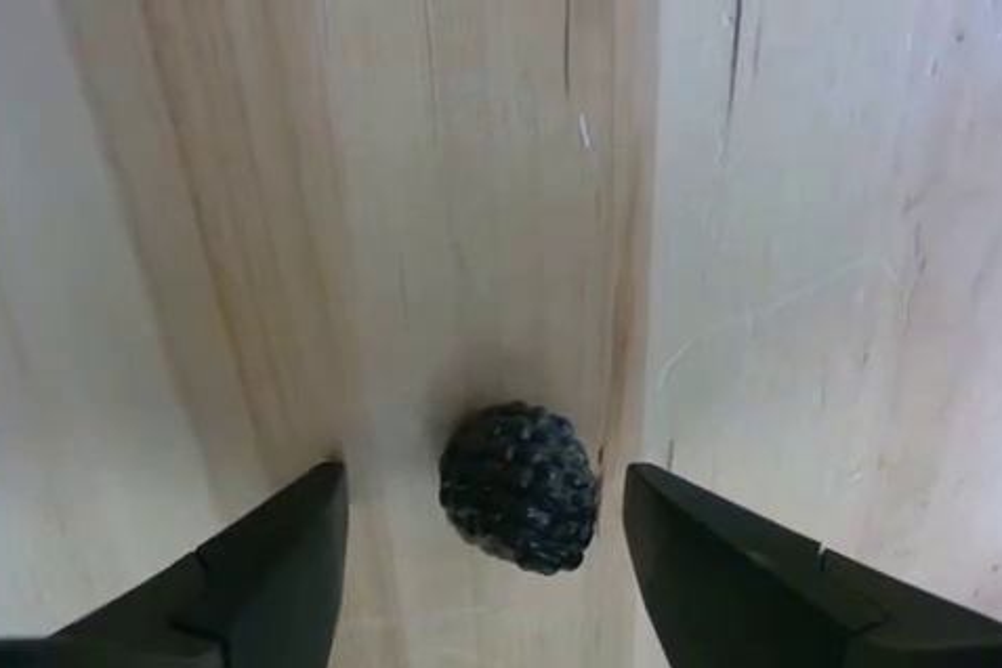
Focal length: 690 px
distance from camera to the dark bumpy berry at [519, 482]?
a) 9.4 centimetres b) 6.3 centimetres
a

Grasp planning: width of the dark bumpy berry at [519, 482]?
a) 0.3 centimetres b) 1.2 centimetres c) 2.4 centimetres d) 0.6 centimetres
c

